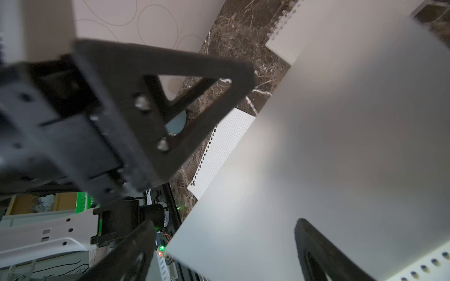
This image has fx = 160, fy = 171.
Judging by eye, the small white notebook seen at <208, 170> is 34.4 cm from the camera.
The longest side of the small white notebook seen at <208, 170> is approximately 21.1 cm.
